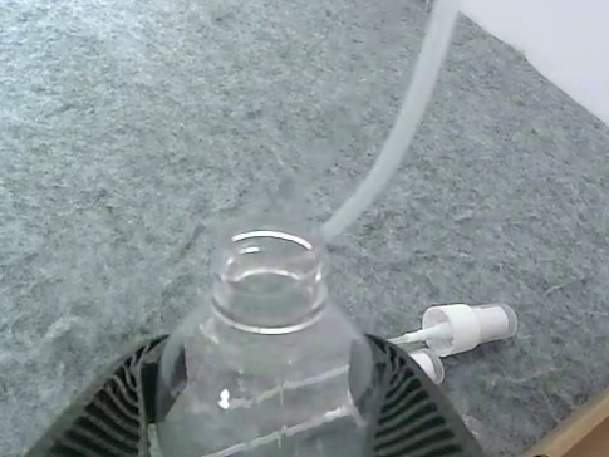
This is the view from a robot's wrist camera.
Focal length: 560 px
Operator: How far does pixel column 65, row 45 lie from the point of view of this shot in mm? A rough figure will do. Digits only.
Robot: 314
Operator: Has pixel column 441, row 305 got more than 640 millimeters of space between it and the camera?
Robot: No
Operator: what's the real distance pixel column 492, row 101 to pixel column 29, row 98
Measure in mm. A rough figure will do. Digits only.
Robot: 276
